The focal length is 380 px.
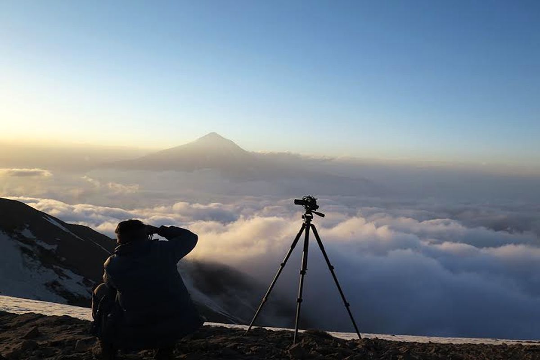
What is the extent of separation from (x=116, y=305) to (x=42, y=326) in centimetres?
434

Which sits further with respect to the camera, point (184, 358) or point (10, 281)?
point (10, 281)

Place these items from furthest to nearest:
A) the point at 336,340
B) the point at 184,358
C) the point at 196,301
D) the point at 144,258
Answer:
1. the point at 196,301
2. the point at 336,340
3. the point at 184,358
4. the point at 144,258

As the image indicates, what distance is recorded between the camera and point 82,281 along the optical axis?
49.2 metres

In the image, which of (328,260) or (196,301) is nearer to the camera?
(328,260)

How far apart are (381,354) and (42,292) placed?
152 ft

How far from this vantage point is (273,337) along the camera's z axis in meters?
6.96

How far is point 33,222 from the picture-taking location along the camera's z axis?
52.9 meters

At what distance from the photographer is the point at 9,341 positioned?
666 cm

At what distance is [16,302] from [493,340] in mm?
15715

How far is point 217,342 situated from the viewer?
6.21m

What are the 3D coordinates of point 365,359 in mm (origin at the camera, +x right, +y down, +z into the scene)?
(1405, 2635, 5547)

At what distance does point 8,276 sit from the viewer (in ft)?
138

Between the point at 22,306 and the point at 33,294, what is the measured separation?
3418cm

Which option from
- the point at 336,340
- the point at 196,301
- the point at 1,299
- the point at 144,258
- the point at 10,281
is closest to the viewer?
the point at 144,258

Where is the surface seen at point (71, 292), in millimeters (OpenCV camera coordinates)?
(-23826, 13549, 45375)

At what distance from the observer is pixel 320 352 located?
5.81 m

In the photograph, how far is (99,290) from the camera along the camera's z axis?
473 centimetres

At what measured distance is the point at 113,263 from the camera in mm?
4281

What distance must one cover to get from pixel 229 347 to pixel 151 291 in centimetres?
216

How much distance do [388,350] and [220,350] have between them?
279cm

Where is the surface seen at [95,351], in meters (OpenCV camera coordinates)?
(-2.35, 2.31, 5.09)

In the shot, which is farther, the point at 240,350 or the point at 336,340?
the point at 336,340
